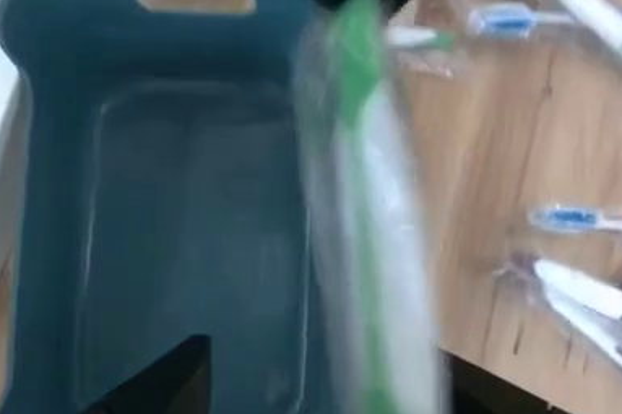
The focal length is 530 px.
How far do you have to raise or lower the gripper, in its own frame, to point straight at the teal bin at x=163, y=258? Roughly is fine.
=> 0.03 m down
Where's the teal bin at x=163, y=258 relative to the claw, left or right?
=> left
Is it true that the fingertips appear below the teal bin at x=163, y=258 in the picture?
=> yes
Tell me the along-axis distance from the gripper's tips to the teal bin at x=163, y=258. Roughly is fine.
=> 0.15 m
